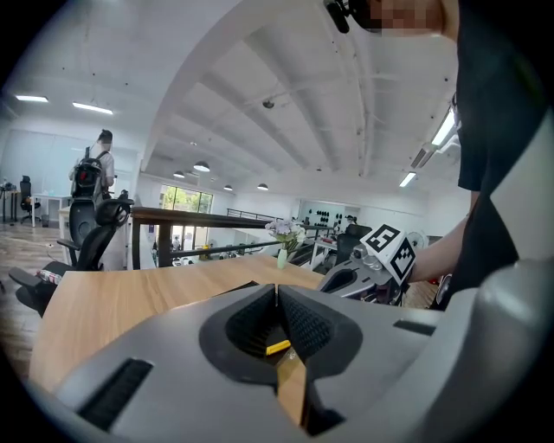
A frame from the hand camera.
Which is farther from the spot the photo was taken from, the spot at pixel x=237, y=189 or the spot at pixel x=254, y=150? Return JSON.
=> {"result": "spot at pixel x=237, y=189"}
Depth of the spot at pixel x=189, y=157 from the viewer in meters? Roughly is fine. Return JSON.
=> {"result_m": 4.9}
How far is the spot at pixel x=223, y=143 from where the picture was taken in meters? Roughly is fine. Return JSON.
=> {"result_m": 4.1}
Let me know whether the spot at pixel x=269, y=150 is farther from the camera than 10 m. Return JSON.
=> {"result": false}
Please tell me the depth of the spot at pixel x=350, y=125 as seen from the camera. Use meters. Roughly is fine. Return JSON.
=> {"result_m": 2.6}
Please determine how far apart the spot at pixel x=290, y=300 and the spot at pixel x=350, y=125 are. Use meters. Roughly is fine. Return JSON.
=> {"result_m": 3.9}
